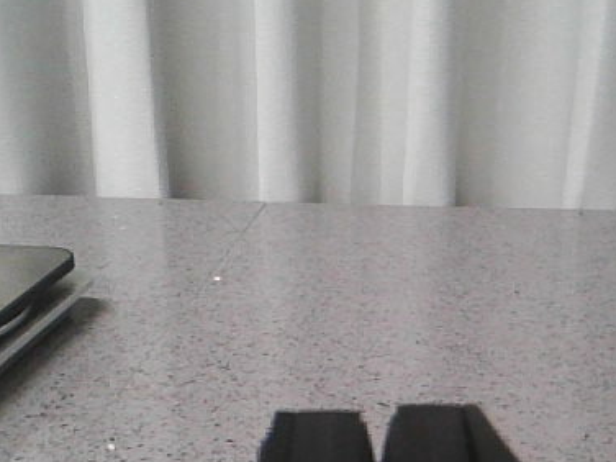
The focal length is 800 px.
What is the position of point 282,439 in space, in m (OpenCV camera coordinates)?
(-0.003, 0.025, 0.096)

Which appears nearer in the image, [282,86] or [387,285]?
[387,285]

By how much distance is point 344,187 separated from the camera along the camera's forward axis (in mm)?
741

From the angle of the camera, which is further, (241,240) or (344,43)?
(344,43)

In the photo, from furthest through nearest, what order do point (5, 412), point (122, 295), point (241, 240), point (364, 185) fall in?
point (364, 185), point (241, 240), point (122, 295), point (5, 412)

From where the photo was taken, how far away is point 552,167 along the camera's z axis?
0.710m

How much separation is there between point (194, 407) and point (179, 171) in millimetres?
414

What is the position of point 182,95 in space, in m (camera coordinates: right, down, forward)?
(-0.112, -0.122, 0.741)

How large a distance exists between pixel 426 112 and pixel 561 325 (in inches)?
11.56

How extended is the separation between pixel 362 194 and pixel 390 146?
5.1 cm

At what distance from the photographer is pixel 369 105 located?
0.720 meters

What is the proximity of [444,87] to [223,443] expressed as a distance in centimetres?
43.9

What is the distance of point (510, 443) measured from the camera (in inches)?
13.15

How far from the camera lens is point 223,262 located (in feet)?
1.855

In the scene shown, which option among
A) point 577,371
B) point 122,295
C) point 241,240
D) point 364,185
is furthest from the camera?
point 364,185

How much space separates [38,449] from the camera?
0.337 meters

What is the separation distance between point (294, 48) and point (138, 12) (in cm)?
13.4

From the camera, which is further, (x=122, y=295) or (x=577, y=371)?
(x=122, y=295)

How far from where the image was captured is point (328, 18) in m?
0.705

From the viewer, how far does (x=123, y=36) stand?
710 mm

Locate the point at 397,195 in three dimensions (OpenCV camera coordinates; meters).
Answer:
(0.081, -0.032, 0.728)

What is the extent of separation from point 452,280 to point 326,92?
0.262 metres

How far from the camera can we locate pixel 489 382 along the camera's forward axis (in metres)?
0.389
